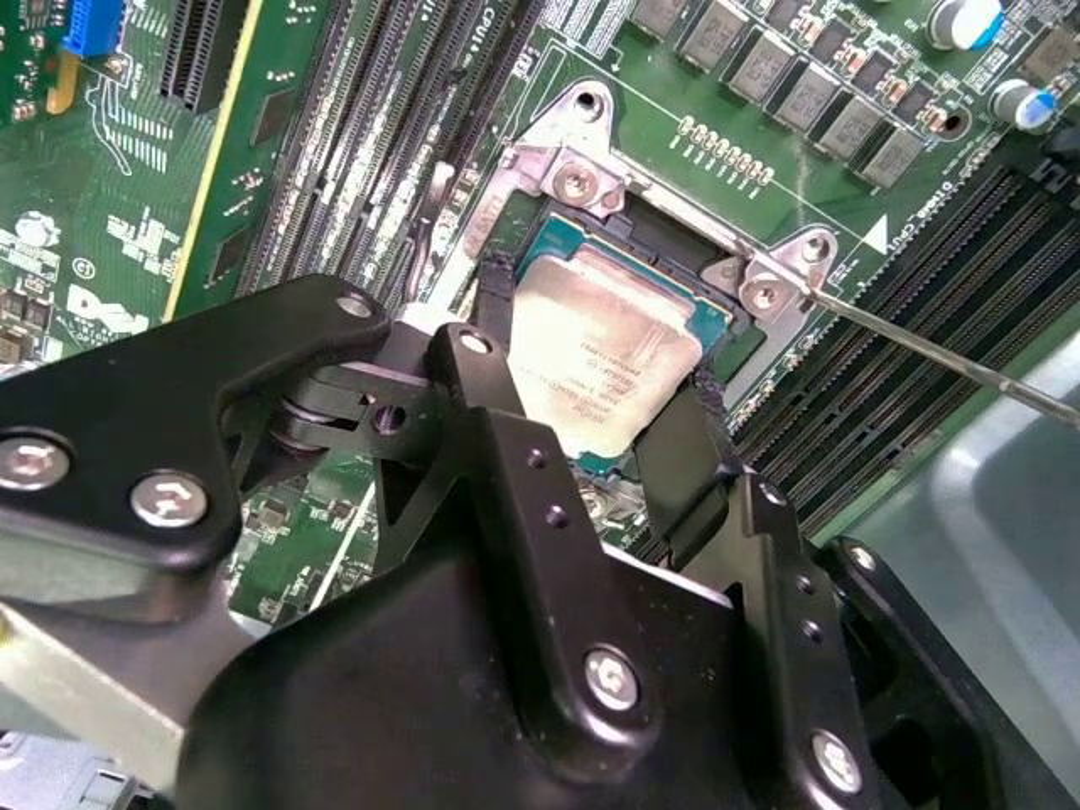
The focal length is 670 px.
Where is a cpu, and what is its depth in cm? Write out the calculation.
Location: (601, 356)
Opposite edges: (515, 288), (671, 399)
Span in pixels = √((671 - 515)² + (399 - 288)²) = 191 px
Real span ≈ 4.3 cm
Depth = focal length · real span / span in pixels = 670 · 4.3 / 191 = 15.1 cm
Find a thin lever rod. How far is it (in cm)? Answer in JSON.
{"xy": [945, 356], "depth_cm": 10.5}
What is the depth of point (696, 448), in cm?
13.5
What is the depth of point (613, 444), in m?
0.16
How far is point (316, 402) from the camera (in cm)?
9.8
